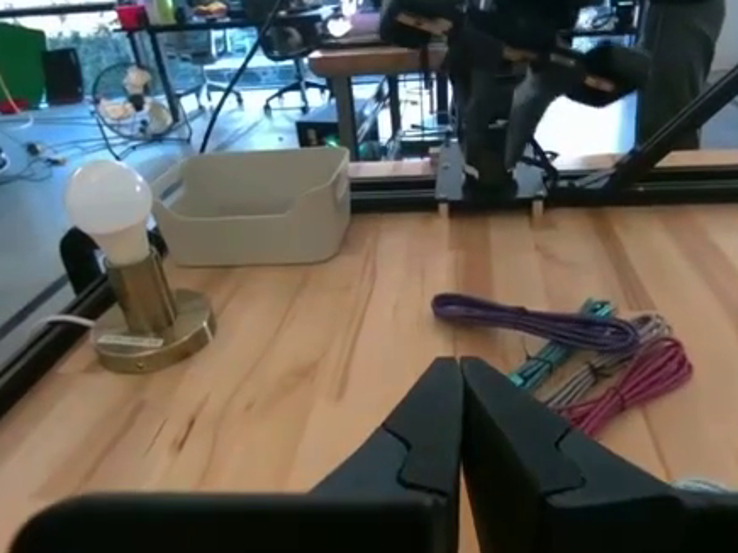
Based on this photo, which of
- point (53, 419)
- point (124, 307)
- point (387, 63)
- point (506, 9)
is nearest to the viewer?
point (506, 9)

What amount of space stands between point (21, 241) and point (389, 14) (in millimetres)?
3113

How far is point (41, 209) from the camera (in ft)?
10.86

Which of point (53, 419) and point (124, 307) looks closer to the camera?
point (53, 419)

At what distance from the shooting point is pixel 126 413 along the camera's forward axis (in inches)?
15.73

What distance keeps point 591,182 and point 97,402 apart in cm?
53.4

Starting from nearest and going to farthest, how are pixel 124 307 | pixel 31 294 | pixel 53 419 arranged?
pixel 53 419
pixel 124 307
pixel 31 294

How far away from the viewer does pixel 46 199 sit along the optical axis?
3.45m

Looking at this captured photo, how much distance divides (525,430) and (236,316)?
0.45 meters

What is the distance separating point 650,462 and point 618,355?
3.30 inches

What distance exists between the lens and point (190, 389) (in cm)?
41.4

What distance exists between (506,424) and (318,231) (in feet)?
1.57

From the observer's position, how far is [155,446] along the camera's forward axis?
0.36m

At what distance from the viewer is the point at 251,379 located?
0.41 metres

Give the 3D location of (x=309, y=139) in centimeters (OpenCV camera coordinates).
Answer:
(-26.4, -62.1, 254.7)

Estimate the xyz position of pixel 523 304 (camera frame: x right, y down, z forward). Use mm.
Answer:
(132, 24, 460)

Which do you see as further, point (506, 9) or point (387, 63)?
point (387, 63)

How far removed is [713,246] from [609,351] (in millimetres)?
233

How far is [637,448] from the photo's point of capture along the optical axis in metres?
0.32

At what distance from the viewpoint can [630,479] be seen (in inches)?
2.27

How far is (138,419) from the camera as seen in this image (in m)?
0.39

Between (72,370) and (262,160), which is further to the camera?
(262,160)

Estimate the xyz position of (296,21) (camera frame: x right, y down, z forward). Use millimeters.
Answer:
(-419, -1493, 3281)
